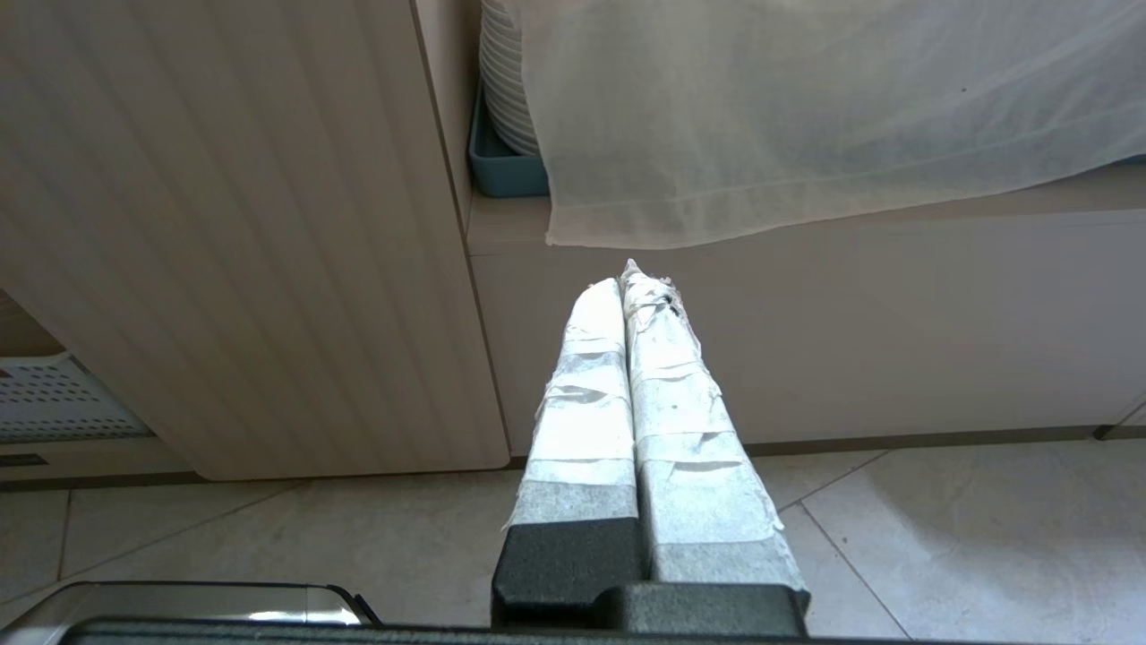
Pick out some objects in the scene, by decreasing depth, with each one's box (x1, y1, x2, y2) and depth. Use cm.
white perforated basket: [0, 353, 152, 444], 66.8 cm
blue plastic tray: [468, 82, 550, 198], 51.1 cm
white sheer curtain: [506, 0, 1146, 248], 45.5 cm
beige cabinet door: [0, 0, 508, 479], 45.3 cm

